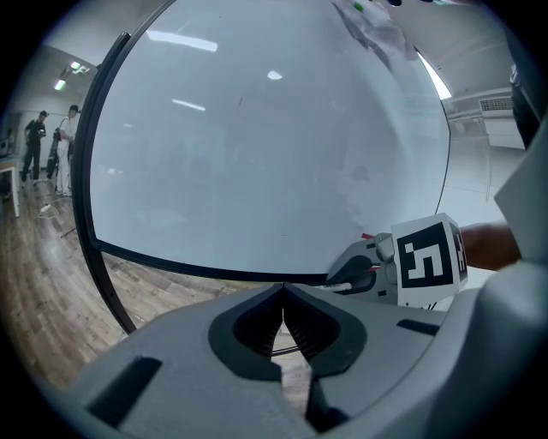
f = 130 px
- Check which of point (196, 149) and point (346, 251) is farther from the camera.
= point (346, 251)
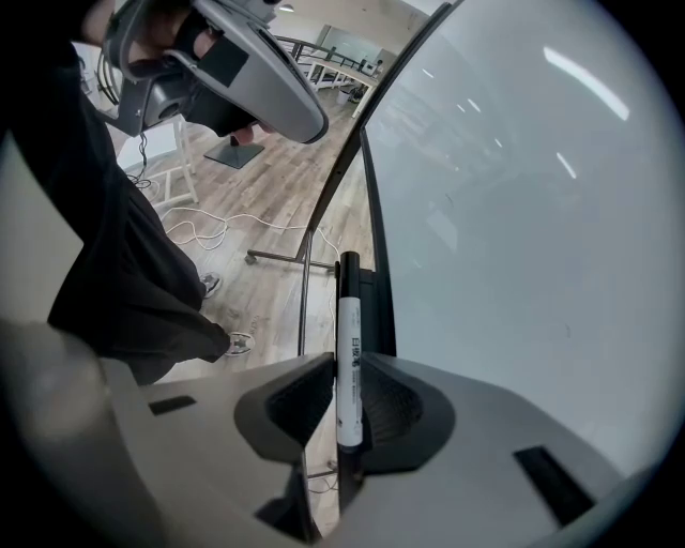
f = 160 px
- Check which of point (436, 255) and point (406, 261) is farther from the camera.
= point (406, 261)
